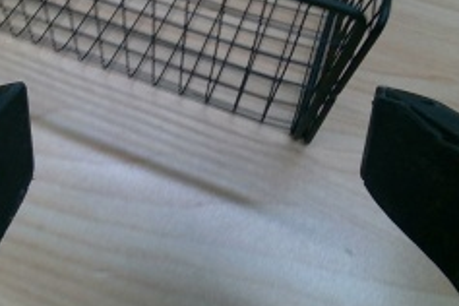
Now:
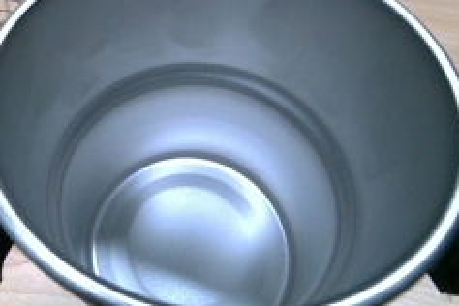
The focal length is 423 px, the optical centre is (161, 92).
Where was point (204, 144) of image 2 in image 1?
out of view
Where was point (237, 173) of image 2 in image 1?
out of view
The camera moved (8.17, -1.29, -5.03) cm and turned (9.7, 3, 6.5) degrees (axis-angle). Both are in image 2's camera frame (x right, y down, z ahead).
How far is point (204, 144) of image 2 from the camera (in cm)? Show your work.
Same point in image 1: out of view, so can't triangulate
Depth ≈ 12.6 cm
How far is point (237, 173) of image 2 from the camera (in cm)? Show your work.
Same point in image 1: out of view, so can't triangulate
Depth ≈ 12.6 cm
